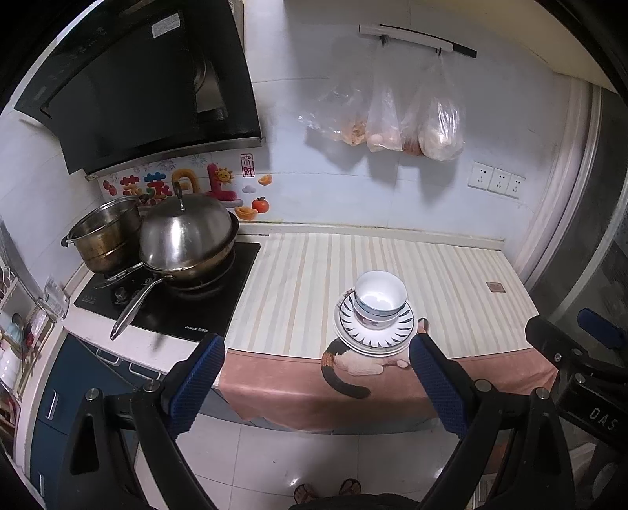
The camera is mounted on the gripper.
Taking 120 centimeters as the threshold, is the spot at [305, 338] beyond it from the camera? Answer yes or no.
No
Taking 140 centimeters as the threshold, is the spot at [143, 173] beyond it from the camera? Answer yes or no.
No
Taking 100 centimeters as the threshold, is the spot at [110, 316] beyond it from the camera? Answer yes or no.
No
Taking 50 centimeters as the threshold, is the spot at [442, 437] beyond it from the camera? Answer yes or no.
Yes
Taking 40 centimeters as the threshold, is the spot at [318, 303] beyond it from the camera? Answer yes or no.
Yes
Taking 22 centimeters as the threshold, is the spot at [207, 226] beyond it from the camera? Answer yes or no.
Yes
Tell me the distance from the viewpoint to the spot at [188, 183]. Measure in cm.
72.6 centimeters
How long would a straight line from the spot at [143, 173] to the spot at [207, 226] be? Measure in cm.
48.6 centimeters
